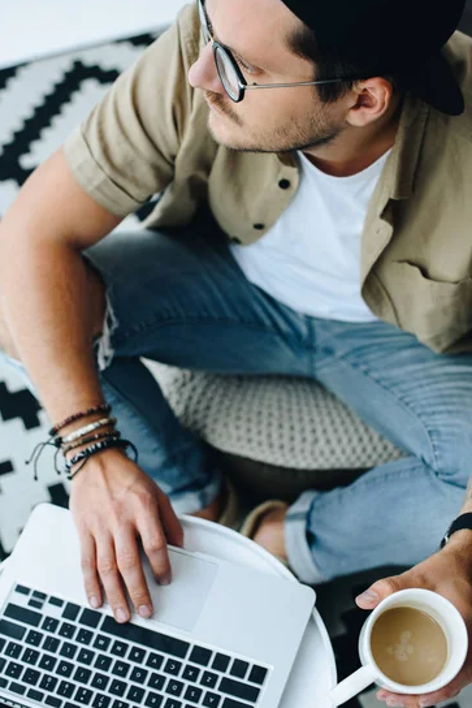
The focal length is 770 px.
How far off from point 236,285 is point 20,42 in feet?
3.82

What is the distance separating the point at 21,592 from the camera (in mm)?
1005

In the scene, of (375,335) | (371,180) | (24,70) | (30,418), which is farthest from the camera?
(24,70)

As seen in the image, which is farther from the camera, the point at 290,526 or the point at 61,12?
the point at 61,12

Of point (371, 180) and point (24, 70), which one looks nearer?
point (371, 180)

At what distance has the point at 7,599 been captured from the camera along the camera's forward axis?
1000 millimetres

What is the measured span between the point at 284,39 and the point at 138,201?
1.25 feet

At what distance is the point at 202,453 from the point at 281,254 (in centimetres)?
41

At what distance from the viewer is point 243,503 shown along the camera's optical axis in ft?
5.13

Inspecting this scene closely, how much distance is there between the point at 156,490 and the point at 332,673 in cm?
33

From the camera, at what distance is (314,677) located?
3.16 ft

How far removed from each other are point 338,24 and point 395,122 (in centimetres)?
25

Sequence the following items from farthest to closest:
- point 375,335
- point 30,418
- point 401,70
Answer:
point 30,418, point 375,335, point 401,70

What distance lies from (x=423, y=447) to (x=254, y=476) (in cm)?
37

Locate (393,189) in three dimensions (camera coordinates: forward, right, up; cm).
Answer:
(107, 22, 23)

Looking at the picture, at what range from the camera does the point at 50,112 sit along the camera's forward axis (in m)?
2.01

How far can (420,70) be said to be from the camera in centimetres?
94

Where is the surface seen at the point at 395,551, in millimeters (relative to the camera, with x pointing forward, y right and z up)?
(1285, 266, -328)

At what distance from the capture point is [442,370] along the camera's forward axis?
132 centimetres

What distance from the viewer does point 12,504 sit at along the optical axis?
5.11ft

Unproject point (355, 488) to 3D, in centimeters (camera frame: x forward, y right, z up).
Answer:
(134, 21, -23)

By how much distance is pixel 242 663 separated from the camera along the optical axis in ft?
3.13

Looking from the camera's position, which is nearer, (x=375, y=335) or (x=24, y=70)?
(x=375, y=335)
